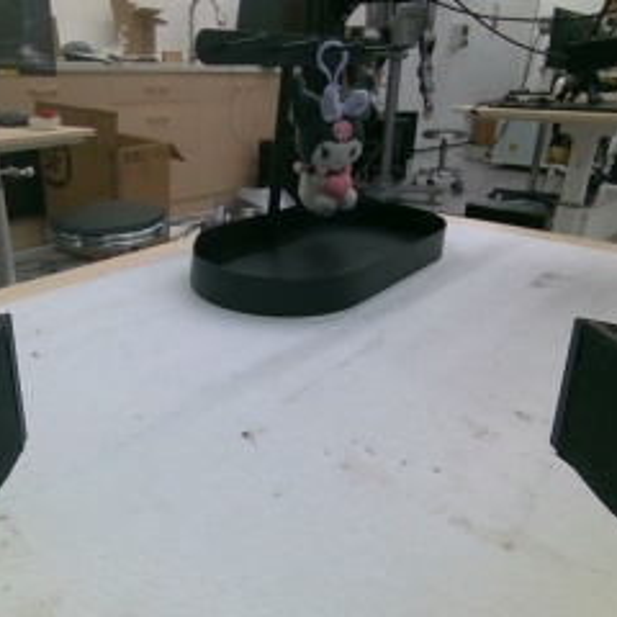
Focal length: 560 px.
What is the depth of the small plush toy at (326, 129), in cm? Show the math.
Physical span ≈ 12.5 cm
Endpoints: (316, 211), (334, 73)
Apparent span = sqrt((334 - 316)^2 + (211 - 73)^2) = 139 px
Distance = focal length * physical span / apparent span = 560 * 12.5 / 139 = 50.4 cm
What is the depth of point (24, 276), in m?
2.418
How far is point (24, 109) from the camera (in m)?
2.416
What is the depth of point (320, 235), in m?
0.603
